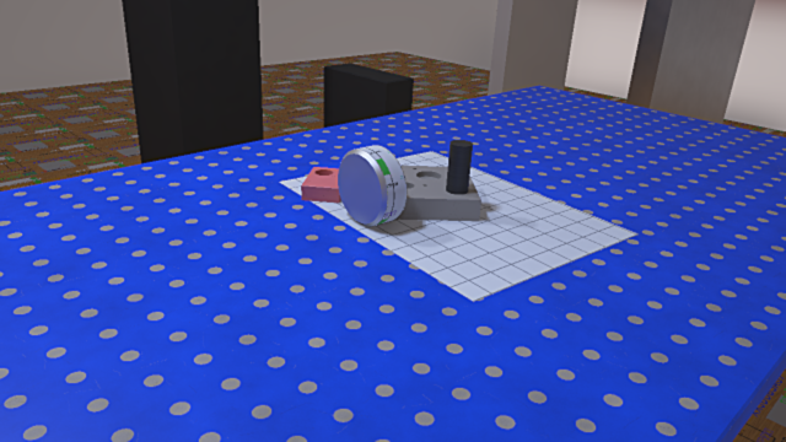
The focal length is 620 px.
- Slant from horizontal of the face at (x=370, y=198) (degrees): 90
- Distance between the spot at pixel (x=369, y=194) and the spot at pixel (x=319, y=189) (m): 0.101
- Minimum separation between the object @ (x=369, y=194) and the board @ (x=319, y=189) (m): 0.024
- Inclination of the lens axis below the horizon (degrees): 24
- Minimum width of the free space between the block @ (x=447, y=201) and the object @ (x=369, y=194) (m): 0.008
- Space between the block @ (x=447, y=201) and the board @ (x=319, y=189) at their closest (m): 0.052
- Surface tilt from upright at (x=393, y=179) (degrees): 27
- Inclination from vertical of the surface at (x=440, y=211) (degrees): 0
